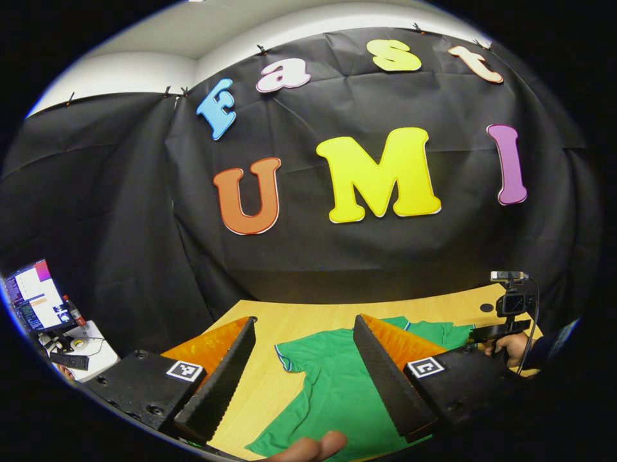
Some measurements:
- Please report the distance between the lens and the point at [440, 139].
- 0.463 meters
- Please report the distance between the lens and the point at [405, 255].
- 0.580 meters
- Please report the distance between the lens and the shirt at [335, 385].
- 0.324 meters
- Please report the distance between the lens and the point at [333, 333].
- 0.519 meters
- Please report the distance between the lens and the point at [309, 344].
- 0.485 meters
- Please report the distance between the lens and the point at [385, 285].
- 0.617 meters
